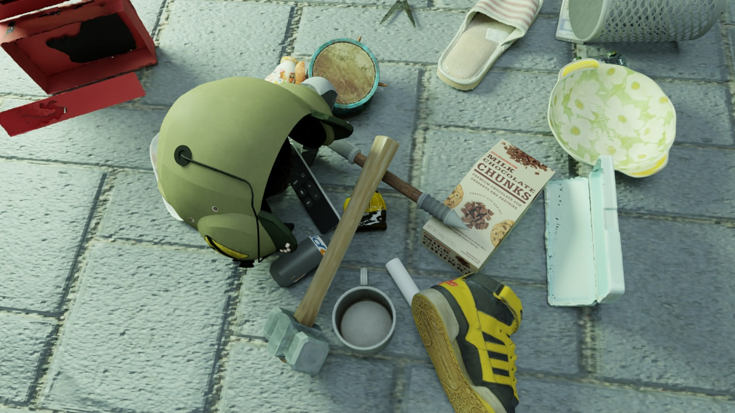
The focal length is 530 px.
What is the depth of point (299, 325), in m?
0.67
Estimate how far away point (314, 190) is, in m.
0.80
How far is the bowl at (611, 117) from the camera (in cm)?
82.2
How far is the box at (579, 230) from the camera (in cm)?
73.4
